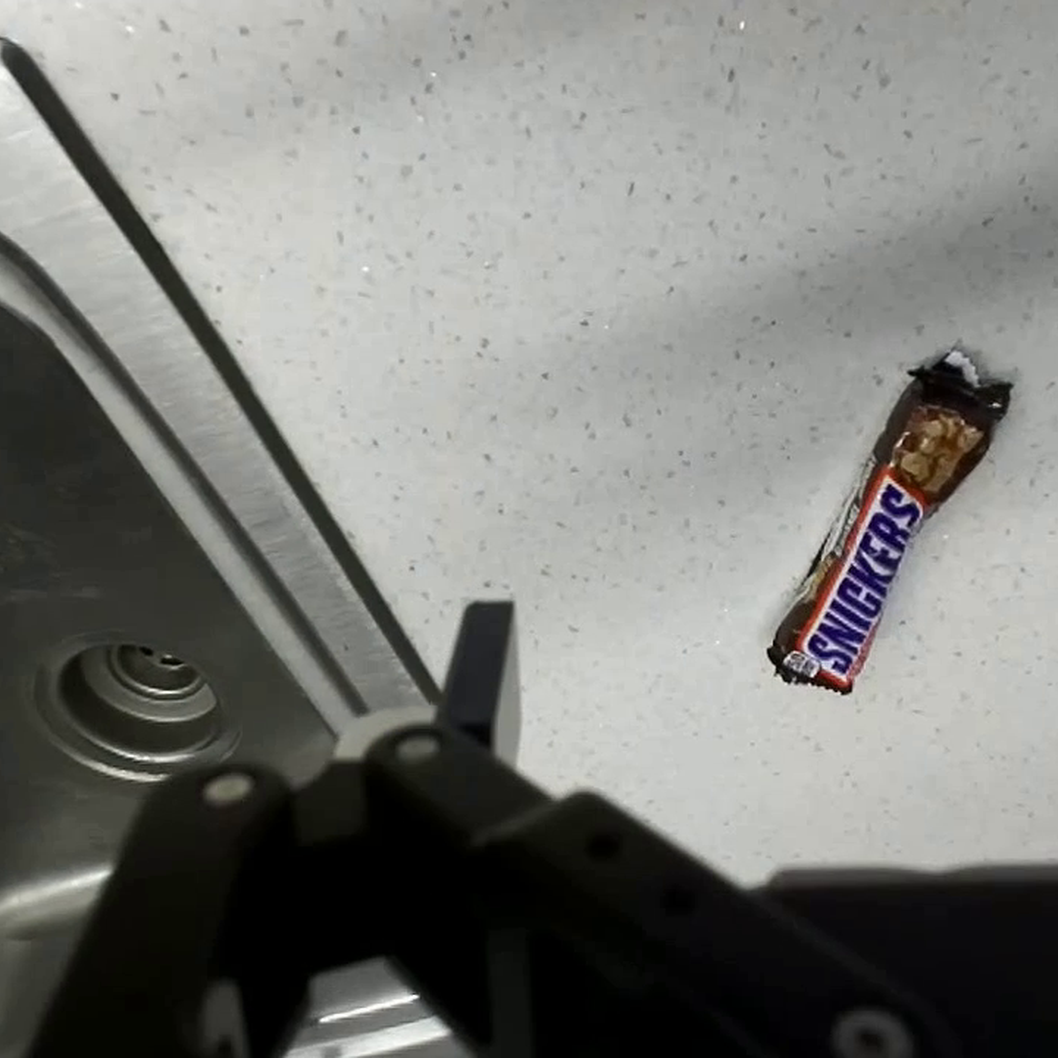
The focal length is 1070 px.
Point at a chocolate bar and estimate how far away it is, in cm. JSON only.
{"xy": [938, 435], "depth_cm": 33.3}
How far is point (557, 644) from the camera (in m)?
0.403
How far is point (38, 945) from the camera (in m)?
0.654
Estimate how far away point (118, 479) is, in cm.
50.4
